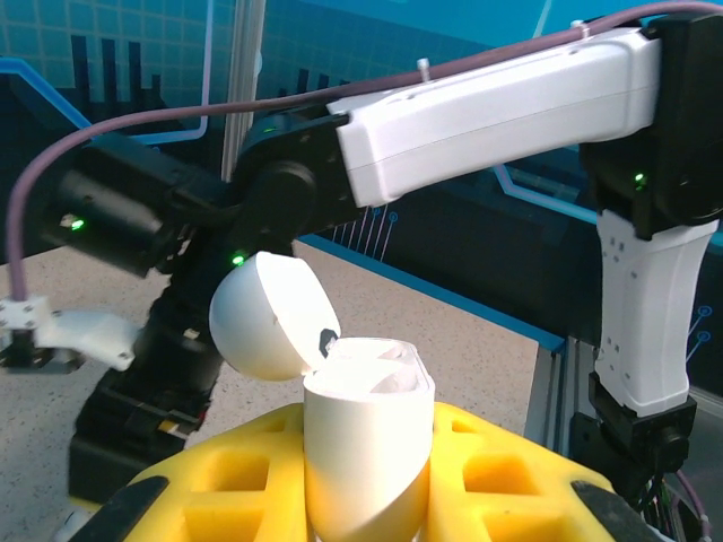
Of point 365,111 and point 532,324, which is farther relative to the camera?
point 532,324

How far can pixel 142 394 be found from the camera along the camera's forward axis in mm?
254

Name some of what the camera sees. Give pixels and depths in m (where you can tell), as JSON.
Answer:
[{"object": "open white charging case", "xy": [367, 453], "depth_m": 0.062}, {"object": "round lid", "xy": [272, 317]}]

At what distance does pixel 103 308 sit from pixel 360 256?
46.4 centimetres

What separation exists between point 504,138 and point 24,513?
17.28 inches

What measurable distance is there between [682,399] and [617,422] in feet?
0.195

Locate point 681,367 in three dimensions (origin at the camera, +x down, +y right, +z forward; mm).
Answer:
(83, 275, 373)

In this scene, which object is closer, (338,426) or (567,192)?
(338,426)

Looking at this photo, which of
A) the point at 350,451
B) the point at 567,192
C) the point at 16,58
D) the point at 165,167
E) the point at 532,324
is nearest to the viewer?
the point at 350,451

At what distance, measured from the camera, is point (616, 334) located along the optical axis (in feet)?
1.230

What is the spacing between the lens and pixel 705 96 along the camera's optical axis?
233 millimetres

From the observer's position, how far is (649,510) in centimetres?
46.7

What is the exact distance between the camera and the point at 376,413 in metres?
0.061

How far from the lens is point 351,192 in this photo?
240mm

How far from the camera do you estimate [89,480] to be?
0.822ft

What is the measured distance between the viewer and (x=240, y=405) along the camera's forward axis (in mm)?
473

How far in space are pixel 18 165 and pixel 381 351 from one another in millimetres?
677

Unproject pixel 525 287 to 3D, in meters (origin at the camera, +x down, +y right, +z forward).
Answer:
(0.030, 0.287, 0.767)
